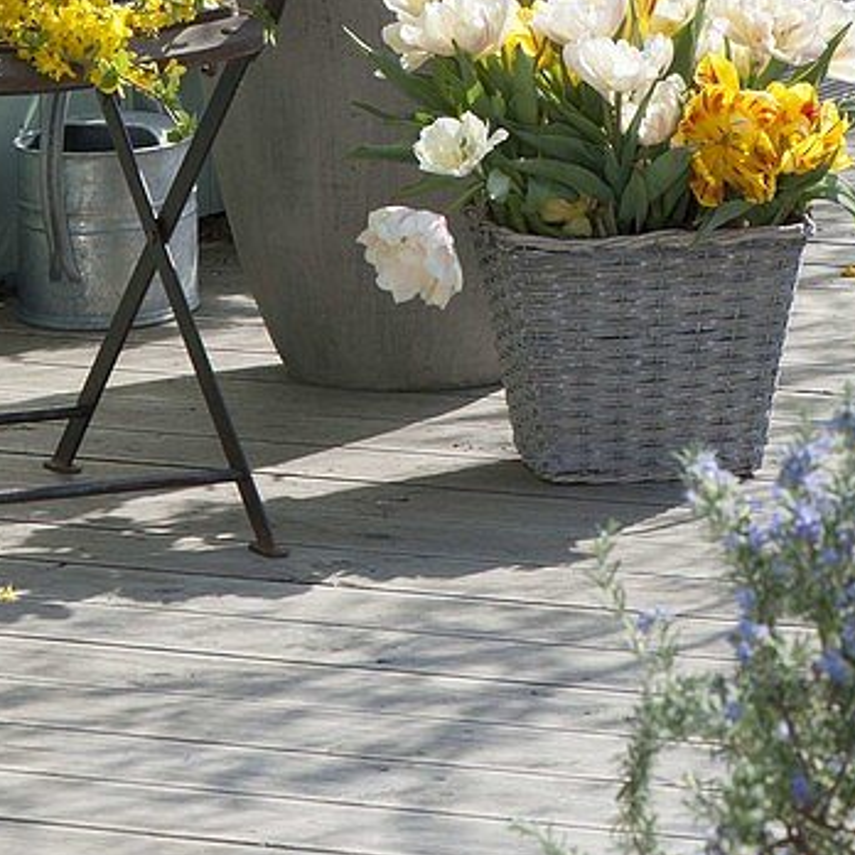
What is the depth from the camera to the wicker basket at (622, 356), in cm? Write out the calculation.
Opposite edges: (474, 249), (806, 249)
True span parallel to the image plane ≈ 32.6 cm
Span in pixels = 806 - 474 = 332 px
Focal length ≈ 6680 px
Depth = focal length · true span / span in pixels = 6680 · 32.6 / 332 = 655.9 cm
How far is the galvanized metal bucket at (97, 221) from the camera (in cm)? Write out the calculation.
Opposite edges: (99, 115), (99, 333)
True span parallel to the image plane ≈ 25.4 cm
Span in pixels = 333 - 115 = 218 px
Depth = focal length · true span / span in pixels = 6680 · 25.4 / 218 = 778.3 cm
